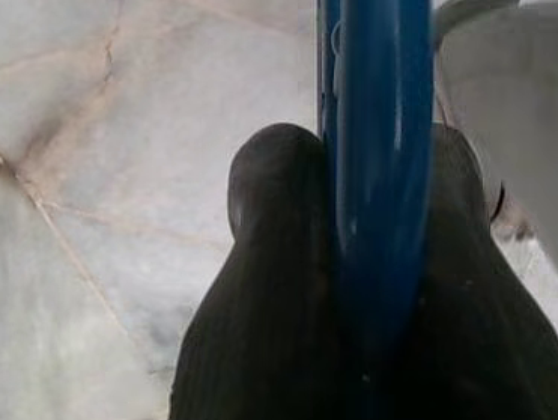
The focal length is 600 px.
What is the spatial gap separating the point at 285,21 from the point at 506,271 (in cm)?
53.5

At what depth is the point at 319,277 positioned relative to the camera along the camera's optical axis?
6.5 cm

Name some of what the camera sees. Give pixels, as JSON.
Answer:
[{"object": "blue plastic hanger", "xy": [378, 18]}]

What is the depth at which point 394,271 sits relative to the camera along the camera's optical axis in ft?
0.199

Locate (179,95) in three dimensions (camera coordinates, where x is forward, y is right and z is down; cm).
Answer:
(59.3, -9.7, -11.2)

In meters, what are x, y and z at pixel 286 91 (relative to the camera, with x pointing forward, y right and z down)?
(0.588, 0.008, -0.116)

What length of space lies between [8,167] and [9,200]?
35 mm

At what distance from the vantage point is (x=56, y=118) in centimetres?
60.4

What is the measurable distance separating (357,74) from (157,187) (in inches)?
22.67

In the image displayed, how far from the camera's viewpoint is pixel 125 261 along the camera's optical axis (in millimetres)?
644

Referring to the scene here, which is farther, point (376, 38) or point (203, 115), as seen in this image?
point (203, 115)

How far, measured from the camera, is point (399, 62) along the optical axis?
0.058 metres

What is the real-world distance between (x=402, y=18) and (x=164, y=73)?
555 mm

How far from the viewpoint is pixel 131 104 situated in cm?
59.7

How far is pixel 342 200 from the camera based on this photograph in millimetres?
62

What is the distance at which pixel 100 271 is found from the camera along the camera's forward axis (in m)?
0.649

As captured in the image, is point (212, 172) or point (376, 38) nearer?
point (376, 38)

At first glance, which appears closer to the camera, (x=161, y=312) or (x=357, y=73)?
(x=357, y=73)
